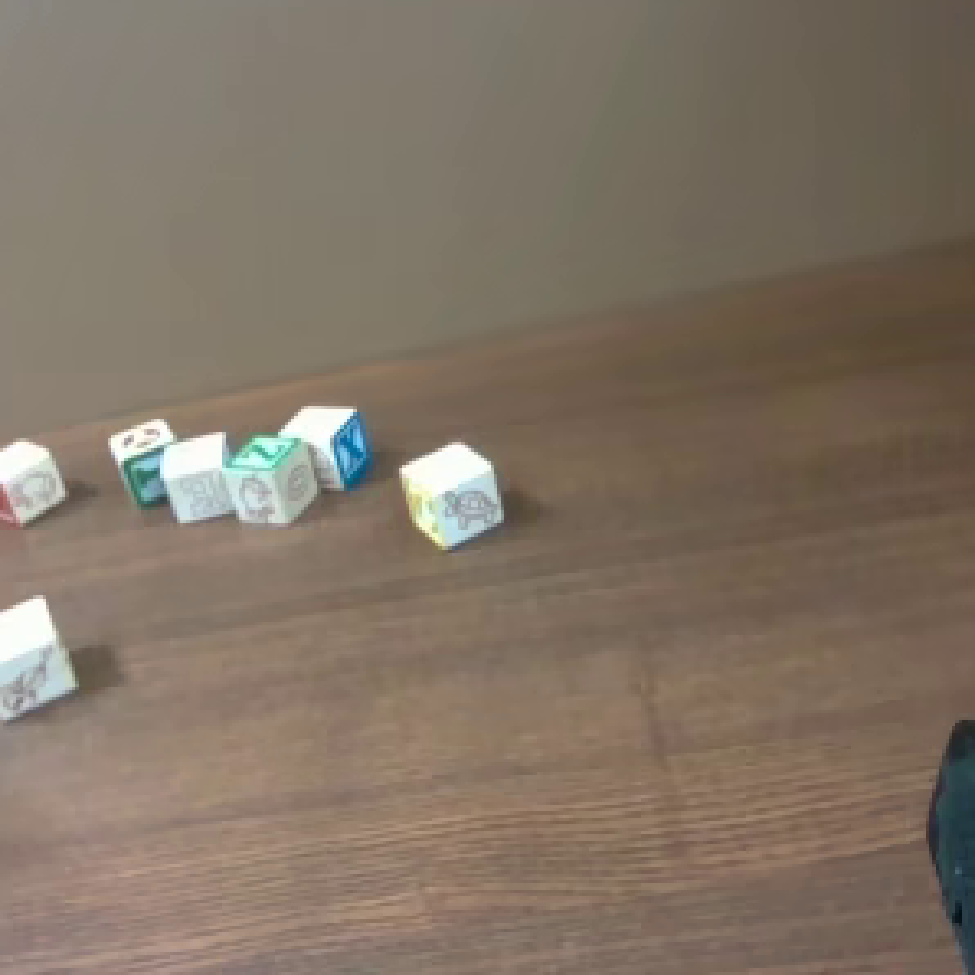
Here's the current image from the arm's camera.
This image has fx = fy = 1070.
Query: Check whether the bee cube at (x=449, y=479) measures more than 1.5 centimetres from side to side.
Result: Yes
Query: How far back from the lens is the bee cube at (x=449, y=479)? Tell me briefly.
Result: Maybe 44.6 centimetres.
